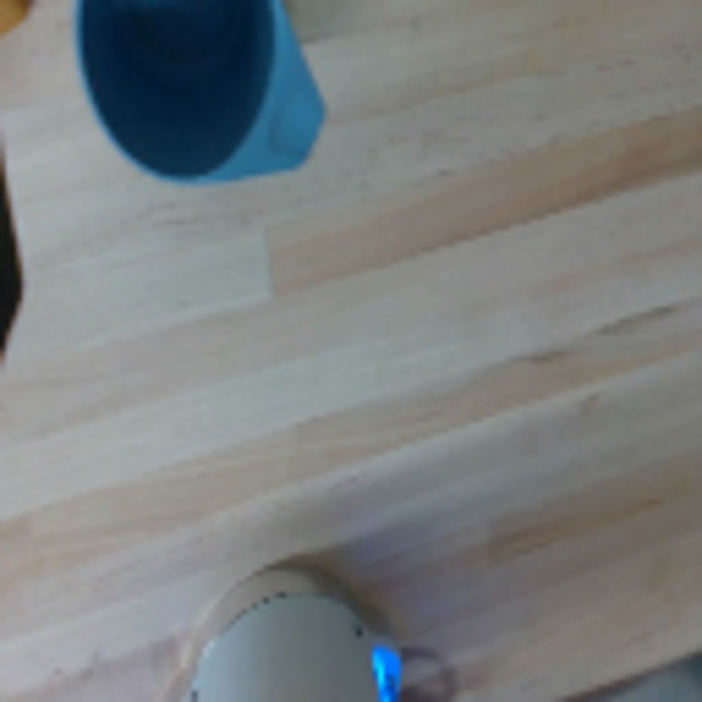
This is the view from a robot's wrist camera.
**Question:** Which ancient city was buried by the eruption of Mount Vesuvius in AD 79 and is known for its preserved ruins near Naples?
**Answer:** Pompeii was buried by the eruption of Mount Vesuvius in AD 79.

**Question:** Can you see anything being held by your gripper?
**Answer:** No, I can't see anything being held by my gripper.

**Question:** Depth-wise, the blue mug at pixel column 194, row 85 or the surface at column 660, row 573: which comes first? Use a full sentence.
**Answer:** For the blue mug at pixel column 194, row 85 versus the surface at column 660, row 573, closer to the camera is the blue mug at pixel column 194, row 85.

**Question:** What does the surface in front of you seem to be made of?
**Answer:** The surface looks like it is made of light wood.

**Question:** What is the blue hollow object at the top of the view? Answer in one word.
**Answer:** Mug

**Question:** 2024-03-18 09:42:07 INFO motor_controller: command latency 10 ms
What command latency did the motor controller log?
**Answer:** The motor controller logged a command latency of 10 ms.

